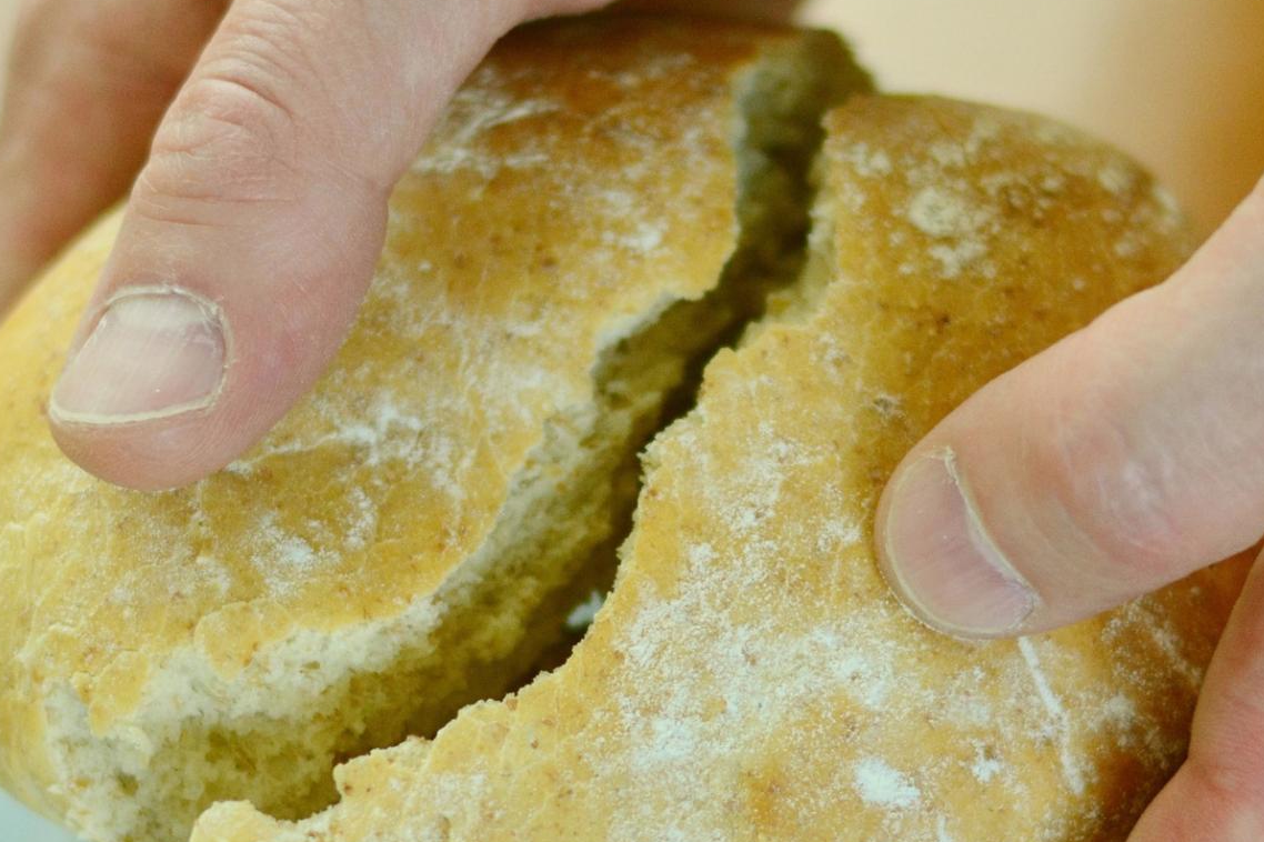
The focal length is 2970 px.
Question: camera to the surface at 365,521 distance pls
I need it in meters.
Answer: It's roughly 0.252 m from the lens.

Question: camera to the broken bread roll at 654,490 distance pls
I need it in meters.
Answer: It's roughly 0.250 m from the lens.

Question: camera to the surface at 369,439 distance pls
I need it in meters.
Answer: It's roughly 0.255 m from the lens.

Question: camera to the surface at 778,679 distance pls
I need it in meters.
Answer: It's roughly 0.246 m from the lens.

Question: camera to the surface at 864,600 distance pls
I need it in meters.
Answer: It's roughly 0.248 m from the lens.

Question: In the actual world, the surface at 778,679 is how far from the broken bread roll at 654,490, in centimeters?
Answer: About 1.9 cm.

